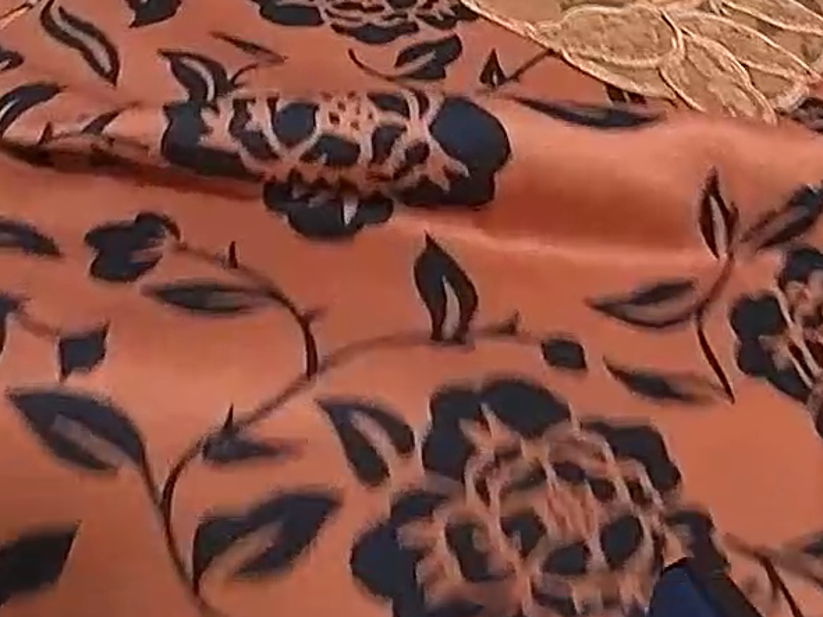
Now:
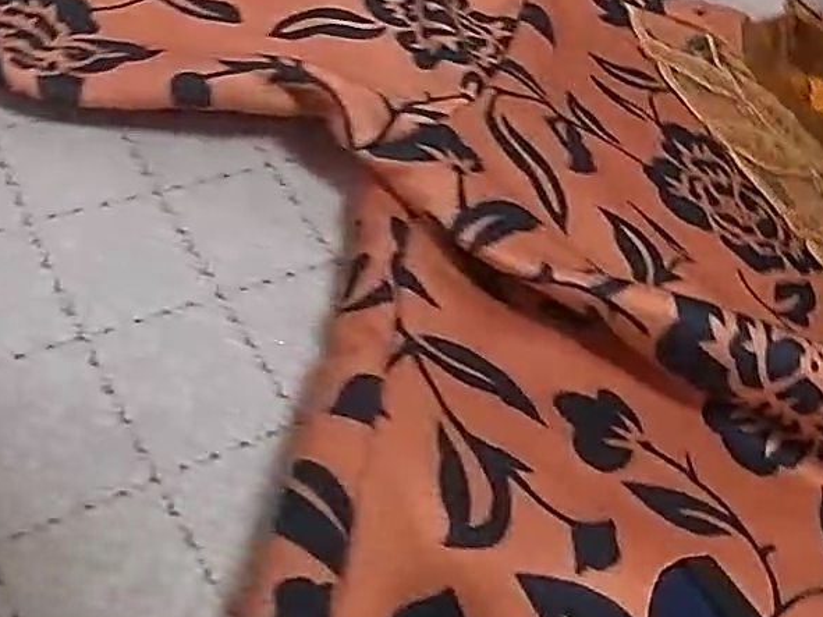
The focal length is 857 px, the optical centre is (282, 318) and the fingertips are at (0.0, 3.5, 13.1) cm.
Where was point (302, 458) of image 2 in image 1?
out of view
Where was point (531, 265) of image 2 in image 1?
[37, 130]
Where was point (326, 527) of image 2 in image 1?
out of view
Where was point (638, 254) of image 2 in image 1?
[198, 77]
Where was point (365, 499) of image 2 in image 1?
out of view
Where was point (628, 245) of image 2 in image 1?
[188, 74]
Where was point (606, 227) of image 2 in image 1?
[163, 66]
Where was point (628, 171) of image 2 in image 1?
[225, 2]
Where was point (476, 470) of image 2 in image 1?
out of view
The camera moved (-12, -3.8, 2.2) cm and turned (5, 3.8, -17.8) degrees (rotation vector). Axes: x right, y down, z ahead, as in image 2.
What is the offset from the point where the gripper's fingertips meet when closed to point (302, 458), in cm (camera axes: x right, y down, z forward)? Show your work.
Match in image 1: out of view, so can't triangulate
Depth by eye ~ 15.6 cm
Right of the camera = (x - centre x) * depth / focal length = (302 - 282) * 15.6 / 857 = 0.4 cm
Down from the camera = (y - centre y) * depth / focal length = (458 - 318) * 15.6 / 857 = 2.5 cm
From the fingertips = (right, down, depth) - fingertips = (0.4, 2.5, 15.6) - (0.0, 3.5, 13.1) = (0.4, -1.0, 2.5) cm
Is that point where the fingertips would close? no
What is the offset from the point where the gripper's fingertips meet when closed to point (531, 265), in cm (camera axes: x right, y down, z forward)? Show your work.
Match in image 1: (37, 130)
Lens distortion: small
With the camera's turn undone = (37, 130) rotated by (-5, -3.8, 17.8) degrees = (39, 129)
Shift in x = 39 - 531 = -492 px
Pixels from centre = 39 - 282 = -243 px
Depth = (focal length * move right - pixels from centre * move ahead) / shift = (857 * (-12) - (-243) * 2.2) / (-492) = (-10284 - (-534.6)) / (-492) = -9749.4 / (-492) = 19.8 cm
Right of the camera ~ 5.9 cm
Down from the camera ~ -1.3 cm
From the fingertips = (right, down, depth) - fingertips = (5.9, -1.3, 19.8) - (0.0, 3.5, 13.1) = (5.9, -4.8, 6.7) cm
Is that point where the fingertips would close? no
